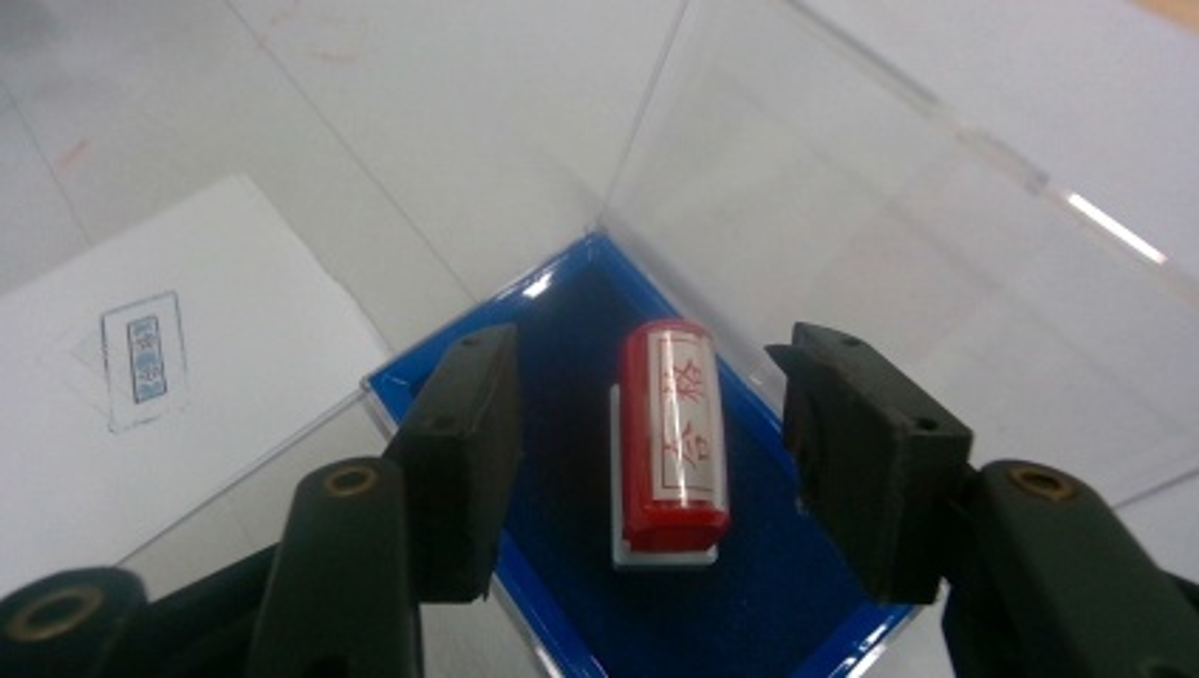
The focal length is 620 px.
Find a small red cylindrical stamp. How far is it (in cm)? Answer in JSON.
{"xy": [671, 422], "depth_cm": 13.3}
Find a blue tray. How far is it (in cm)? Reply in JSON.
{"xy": [773, 614], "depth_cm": 14.5}
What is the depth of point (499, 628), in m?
0.159
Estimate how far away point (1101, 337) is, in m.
0.193
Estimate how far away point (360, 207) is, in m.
0.218
